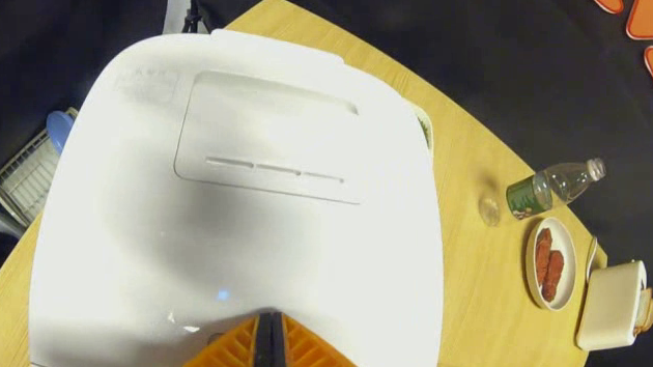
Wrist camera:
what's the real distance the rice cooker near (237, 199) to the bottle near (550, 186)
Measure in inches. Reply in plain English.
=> As the crow flies, the rice cooker near (237, 199) to the bottle near (550, 186) is 17.8 in.
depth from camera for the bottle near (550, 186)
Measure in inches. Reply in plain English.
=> From the viewpoint of this photo, the bottle near (550, 186) is 16.1 in away.
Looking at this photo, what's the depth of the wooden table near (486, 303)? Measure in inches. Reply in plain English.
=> Seen from the camera, the wooden table near (486, 303) lies at a depth of 17.9 in.
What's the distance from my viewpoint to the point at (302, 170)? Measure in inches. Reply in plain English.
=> The camera is separated from the point at (302, 170) by 7.6 in.
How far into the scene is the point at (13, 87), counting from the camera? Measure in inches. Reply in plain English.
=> The distance between the lens and the point at (13, 87) is 17.6 in.
